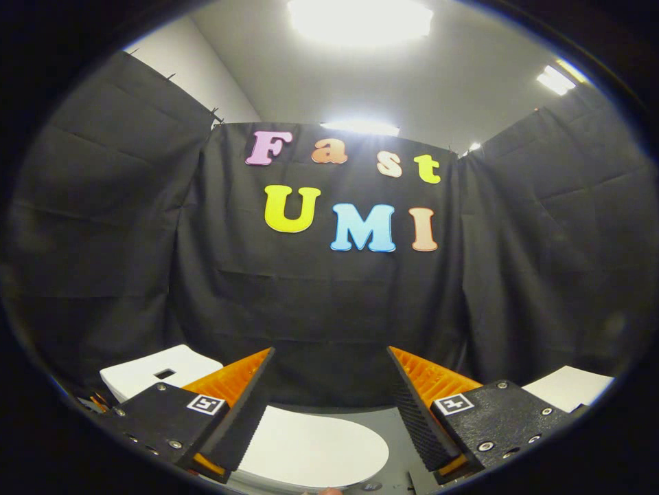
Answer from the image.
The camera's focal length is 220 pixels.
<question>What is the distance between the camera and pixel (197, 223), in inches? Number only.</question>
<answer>45</answer>
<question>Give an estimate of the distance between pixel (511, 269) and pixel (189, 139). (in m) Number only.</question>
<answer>2.06</answer>
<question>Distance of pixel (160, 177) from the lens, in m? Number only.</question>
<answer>0.93</answer>
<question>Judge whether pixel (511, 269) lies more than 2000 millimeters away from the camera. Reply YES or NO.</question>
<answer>NO</answer>
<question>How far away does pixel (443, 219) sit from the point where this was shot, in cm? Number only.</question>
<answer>130</answer>
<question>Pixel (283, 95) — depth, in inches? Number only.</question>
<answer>95</answer>
